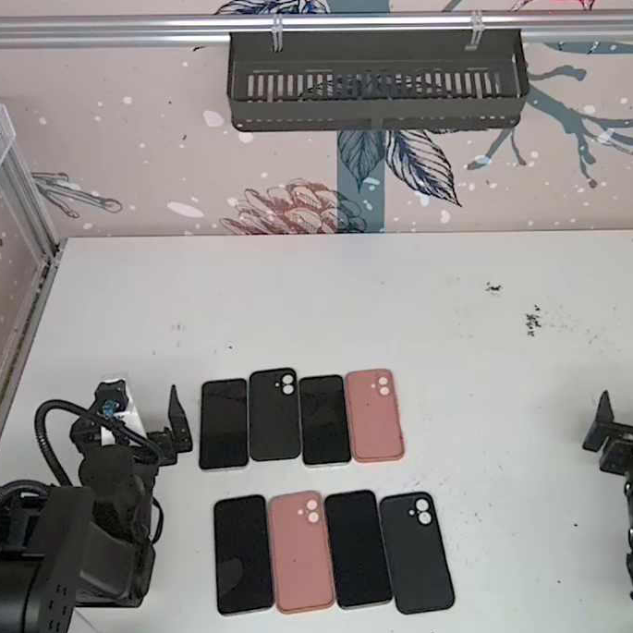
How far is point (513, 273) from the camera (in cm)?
119.5
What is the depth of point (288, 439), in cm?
97.7
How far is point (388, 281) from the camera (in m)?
1.19
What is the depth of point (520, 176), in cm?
120.9
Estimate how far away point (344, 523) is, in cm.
88.9
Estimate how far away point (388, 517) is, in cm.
90.1
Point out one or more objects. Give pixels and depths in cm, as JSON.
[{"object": "black phone case", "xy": [417, 559], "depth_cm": 86.3}]
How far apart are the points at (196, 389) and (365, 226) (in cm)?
45.9
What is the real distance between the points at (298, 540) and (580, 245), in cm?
75.4
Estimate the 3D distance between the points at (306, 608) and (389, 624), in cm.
10.5
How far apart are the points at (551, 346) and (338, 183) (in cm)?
46.7
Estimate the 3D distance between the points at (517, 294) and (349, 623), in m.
0.61
